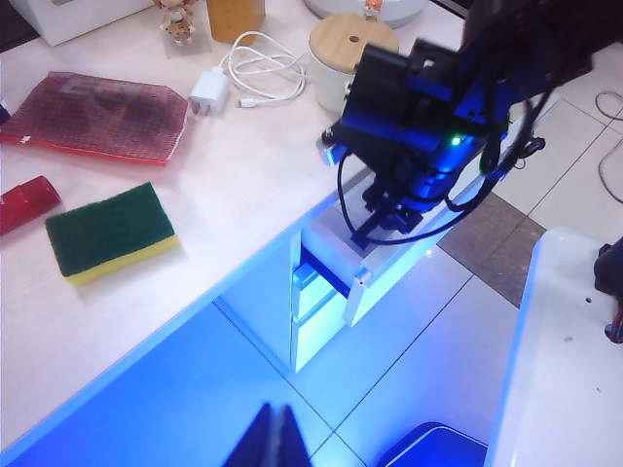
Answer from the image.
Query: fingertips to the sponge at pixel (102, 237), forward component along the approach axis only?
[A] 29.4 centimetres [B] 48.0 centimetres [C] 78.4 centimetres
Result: A
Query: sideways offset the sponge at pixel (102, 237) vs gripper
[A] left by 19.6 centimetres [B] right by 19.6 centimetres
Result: A
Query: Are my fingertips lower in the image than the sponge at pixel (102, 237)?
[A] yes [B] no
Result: A
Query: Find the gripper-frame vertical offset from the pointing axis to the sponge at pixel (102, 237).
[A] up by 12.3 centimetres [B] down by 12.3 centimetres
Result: B
